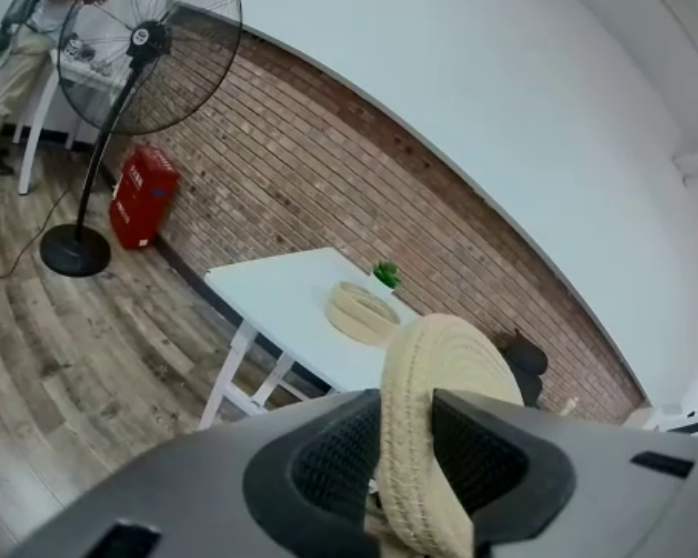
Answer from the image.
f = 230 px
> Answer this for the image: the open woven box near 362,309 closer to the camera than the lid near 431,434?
No.
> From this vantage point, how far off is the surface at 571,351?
Roughly 41.7in.
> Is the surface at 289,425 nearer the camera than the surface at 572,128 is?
Yes.
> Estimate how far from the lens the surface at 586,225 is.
Roughly 30.9in.
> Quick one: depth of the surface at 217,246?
Roughly 52.1in.
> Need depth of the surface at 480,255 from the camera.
Roughly 41.8in.
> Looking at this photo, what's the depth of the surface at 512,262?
Roughly 40.6in.
